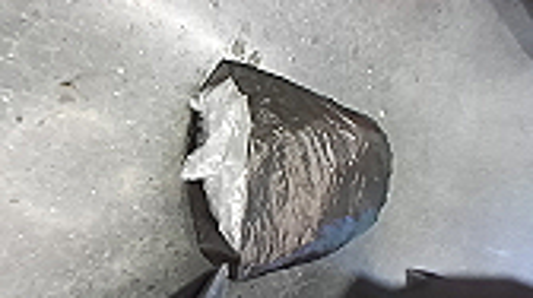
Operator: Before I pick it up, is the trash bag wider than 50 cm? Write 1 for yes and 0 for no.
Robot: 0
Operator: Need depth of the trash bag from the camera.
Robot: Around 40.4 cm
